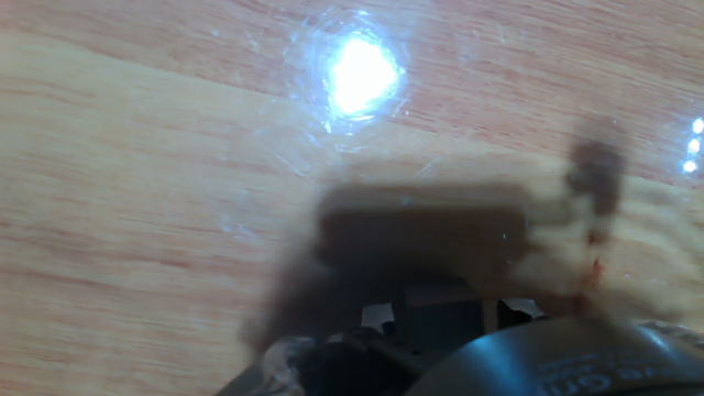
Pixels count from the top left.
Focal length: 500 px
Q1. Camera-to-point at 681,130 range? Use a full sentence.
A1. The range from the camera to the point at 681,130 is 22.7 cm.

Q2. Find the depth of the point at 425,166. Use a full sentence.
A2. The picture puts the point at 425,166 at a depth of 22.5 cm.

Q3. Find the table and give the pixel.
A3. 131,165

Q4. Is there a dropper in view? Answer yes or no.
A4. No

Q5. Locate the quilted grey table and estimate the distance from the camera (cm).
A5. The camera can't see the quilted grey table from here.

